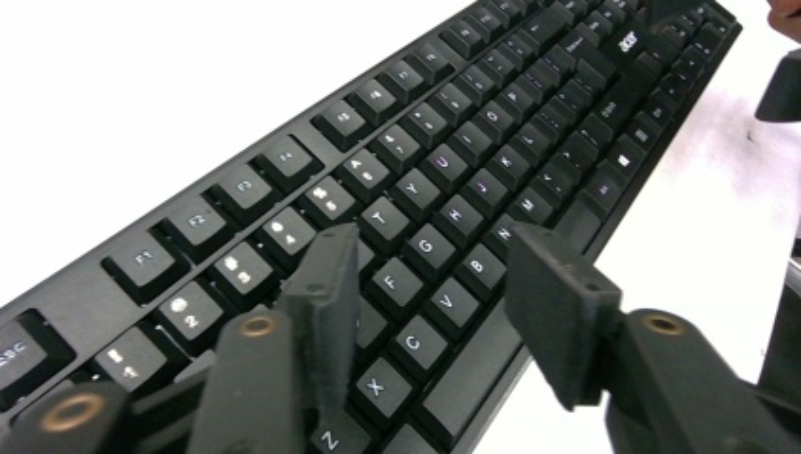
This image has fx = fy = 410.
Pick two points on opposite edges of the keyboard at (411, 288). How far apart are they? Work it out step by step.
Physical size ≈ 12.9 cm
Edge pixels: (300, 115), (491, 413)
Size in the image = √((491 - 300)² + (413 - 115)²) = 354 px
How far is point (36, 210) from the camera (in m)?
0.141
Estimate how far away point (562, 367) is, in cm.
7.8
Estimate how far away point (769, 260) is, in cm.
22.0
